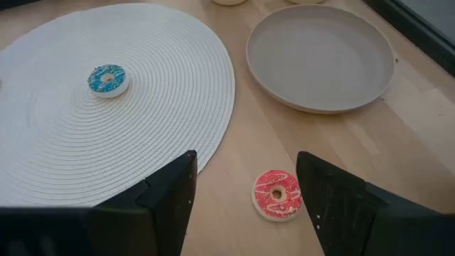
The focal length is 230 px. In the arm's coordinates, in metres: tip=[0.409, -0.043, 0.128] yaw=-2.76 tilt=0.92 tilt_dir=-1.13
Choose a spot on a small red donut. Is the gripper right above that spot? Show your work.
Small red donut: at (277, 193)
Going straight down, the gripper lands at: (248, 219)
Offset right in the picture ≈ 0.028 m
Offset up in the picture ≈ 0.022 m
Picture right, in the arm's axes = (cos(yaw), sin(yaw)) = (cos(-2.76), sin(-2.76)) = (-0.928, -0.372)
Picture up, in the arm's axes = (-sin(yaw), cos(yaw)) = (0.372, -0.928)
Move = offset right * picture right + offset up * picture up = 0.028 * (-0.928, -0.372) + 0.022 * (0.372, -0.928) = (-0.018, -0.031) m
Target = tip + move = (0.409, -0.043) + (-0.018, -0.031) = (0.391, -0.074) m
Length of the move = sqrt((-0.018)^2 + (-0.031)^2) = 0.036 m
Lined up (within 0.02 m)? 0.036 >= 0.02, so no
